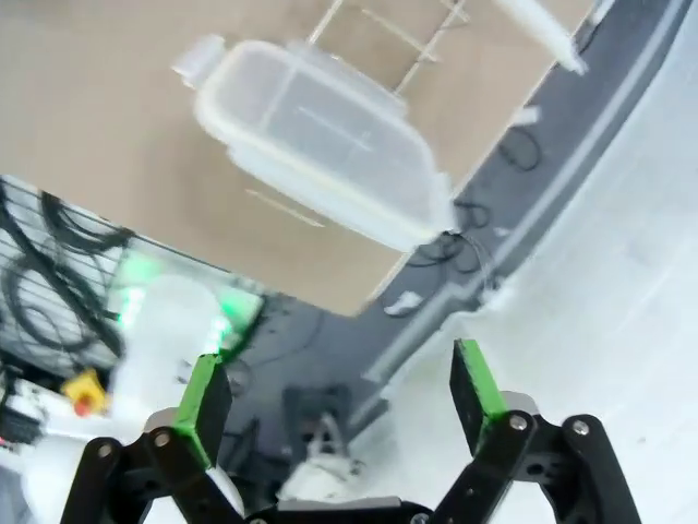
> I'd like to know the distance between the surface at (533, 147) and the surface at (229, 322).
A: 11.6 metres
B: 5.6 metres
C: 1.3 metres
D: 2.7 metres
C
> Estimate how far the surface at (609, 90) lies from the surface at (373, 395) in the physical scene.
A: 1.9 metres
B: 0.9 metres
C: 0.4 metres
A
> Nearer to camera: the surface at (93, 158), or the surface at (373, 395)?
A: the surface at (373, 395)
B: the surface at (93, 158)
B
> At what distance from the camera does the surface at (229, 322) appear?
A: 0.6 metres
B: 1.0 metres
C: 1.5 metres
A
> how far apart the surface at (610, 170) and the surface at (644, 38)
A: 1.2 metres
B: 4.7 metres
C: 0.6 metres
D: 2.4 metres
C
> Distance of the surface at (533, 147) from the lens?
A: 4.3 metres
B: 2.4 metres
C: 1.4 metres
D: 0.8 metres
C
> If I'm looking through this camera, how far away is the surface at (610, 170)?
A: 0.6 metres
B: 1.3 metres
B
